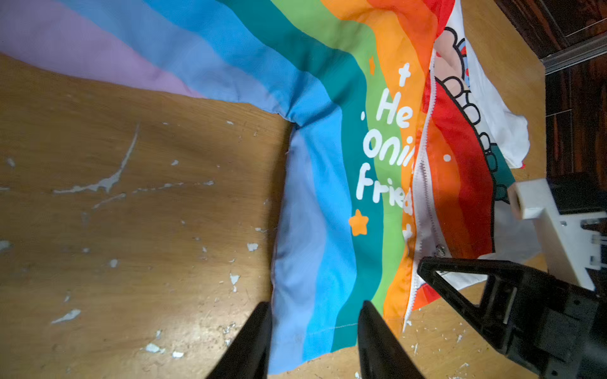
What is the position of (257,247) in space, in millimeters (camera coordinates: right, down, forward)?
(-45, 41, 173)

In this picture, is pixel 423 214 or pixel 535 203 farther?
pixel 423 214

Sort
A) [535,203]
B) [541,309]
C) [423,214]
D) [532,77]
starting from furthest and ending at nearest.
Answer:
[532,77], [423,214], [535,203], [541,309]

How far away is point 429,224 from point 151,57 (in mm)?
313

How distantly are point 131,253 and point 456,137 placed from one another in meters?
0.328

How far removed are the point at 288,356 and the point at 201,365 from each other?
0.200 feet

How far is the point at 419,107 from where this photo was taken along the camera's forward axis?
21.9 centimetres

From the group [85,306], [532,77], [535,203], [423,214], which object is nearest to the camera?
[85,306]

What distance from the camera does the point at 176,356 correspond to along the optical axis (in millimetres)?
143

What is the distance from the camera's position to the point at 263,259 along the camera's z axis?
0.175 meters

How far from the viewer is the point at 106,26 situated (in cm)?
12.1

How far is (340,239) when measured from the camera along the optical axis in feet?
0.605

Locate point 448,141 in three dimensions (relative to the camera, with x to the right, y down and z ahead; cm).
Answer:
(16.3, -5.9, 25.8)

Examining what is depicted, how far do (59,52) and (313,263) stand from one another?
19.0 centimetres

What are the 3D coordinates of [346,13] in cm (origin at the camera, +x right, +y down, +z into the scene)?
(3.1, -15.8, 20.0)

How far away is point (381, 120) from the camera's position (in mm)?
208

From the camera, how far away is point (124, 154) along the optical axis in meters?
0.135

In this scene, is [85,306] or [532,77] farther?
[532,77]

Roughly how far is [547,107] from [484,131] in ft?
1.818

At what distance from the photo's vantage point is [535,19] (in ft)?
1.575

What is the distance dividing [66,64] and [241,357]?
0.553ft

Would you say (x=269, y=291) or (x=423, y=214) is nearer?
(x=269, y=291)

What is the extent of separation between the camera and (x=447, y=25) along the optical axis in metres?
0.256
